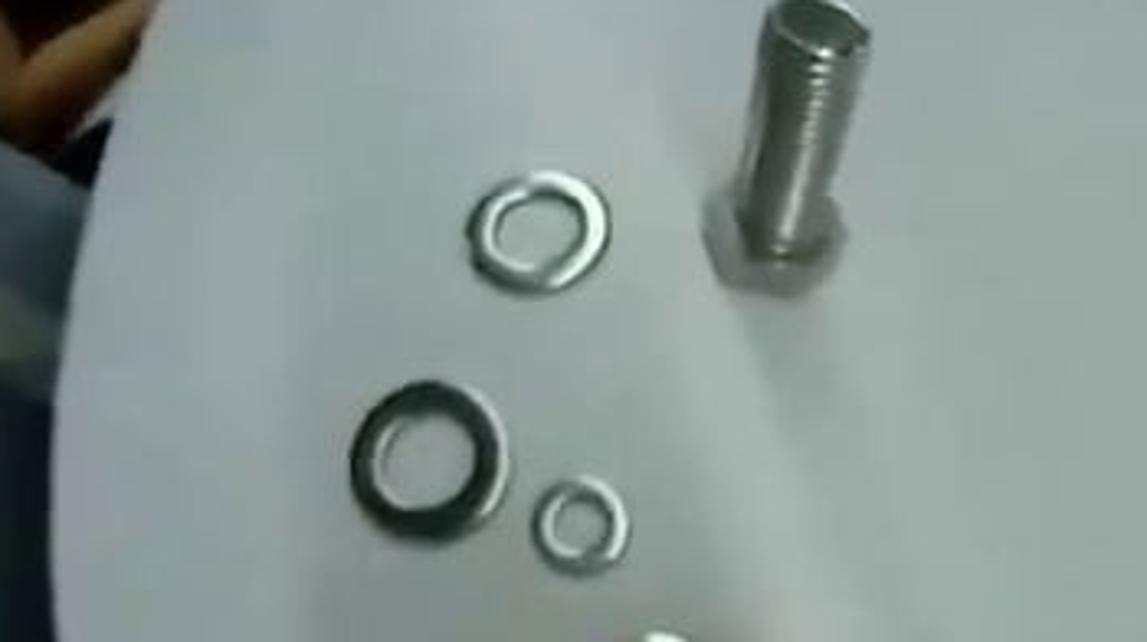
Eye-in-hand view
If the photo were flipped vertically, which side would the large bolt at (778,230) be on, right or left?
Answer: right
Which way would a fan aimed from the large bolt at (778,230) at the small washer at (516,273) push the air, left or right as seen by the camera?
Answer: left
